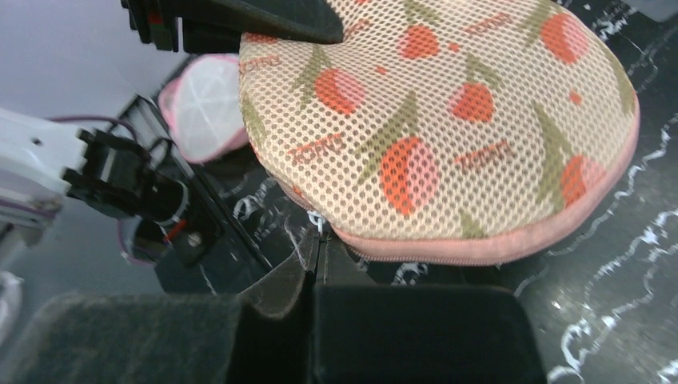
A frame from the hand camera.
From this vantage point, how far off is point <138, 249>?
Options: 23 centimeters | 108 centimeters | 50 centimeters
50 centimeters
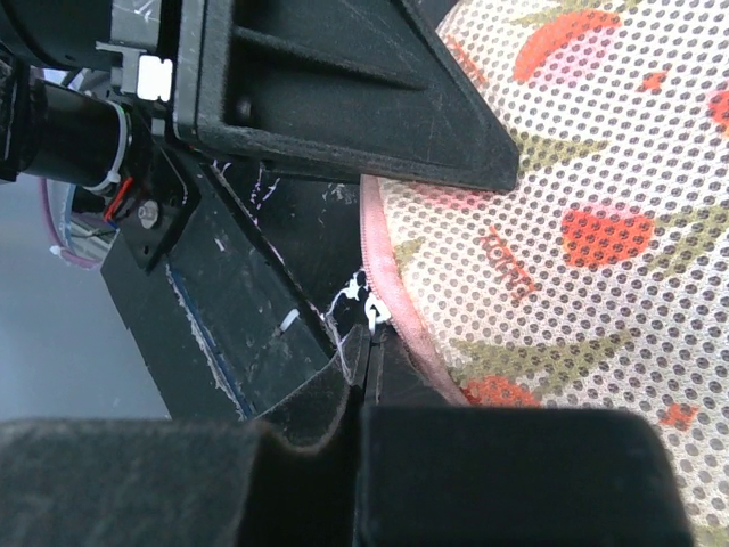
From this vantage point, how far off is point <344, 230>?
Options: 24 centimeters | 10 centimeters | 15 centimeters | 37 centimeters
24 centimeters
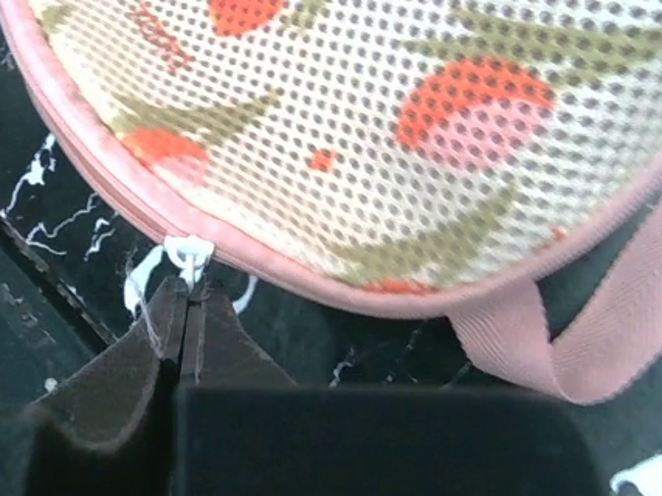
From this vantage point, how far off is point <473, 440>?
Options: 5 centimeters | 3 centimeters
3 centimeters
